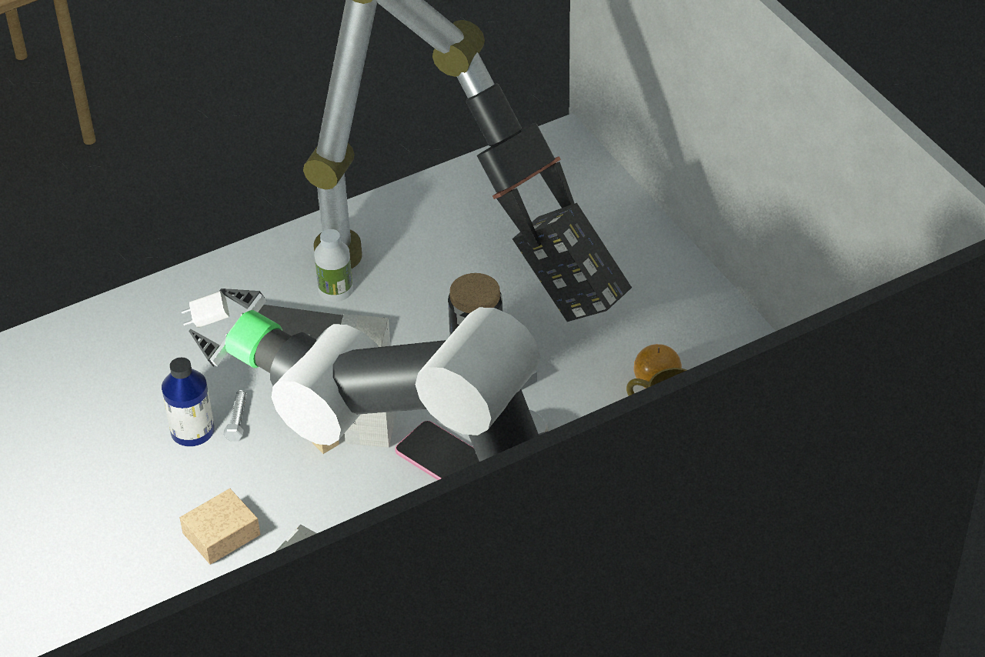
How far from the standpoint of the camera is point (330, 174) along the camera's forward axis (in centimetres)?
308.2

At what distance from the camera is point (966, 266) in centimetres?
243.5

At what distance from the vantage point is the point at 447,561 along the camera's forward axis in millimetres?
2281

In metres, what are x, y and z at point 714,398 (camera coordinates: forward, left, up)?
(2.343, -0.253, -0.080)

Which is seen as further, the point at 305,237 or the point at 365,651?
the point at 305,237

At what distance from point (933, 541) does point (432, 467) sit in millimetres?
708

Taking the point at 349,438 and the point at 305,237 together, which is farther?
the point at 305,237

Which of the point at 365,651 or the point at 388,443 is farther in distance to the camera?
the point at 388,443

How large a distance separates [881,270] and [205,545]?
3.258 ft

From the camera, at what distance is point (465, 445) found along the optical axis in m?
2.963

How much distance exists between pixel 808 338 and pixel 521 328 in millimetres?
353

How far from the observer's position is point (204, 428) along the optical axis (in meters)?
2.970

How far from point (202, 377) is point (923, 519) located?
3.371ft

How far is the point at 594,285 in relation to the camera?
2.987m

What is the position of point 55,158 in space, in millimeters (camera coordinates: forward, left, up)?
(4700, 1001, 390)

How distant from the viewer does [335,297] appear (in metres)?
3.178

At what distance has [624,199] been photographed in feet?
10.945
